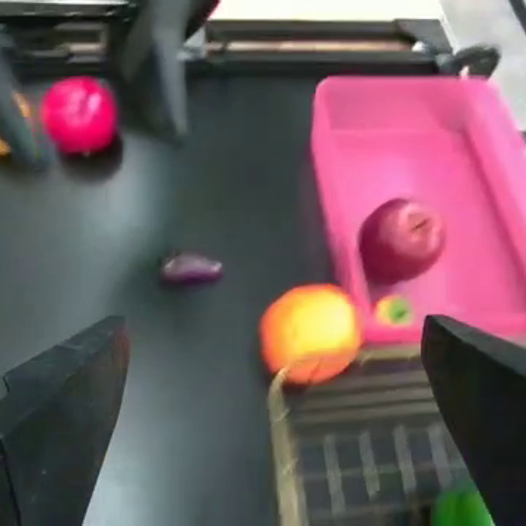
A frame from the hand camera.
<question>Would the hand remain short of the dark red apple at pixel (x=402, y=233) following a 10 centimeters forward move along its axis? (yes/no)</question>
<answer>Yes.</answer>
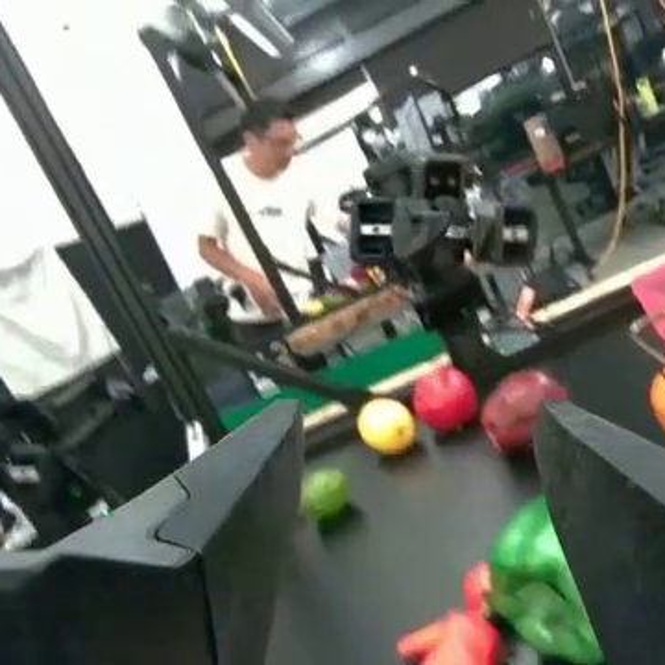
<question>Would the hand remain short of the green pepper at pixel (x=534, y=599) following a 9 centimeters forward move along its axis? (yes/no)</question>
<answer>Yes.</answer>
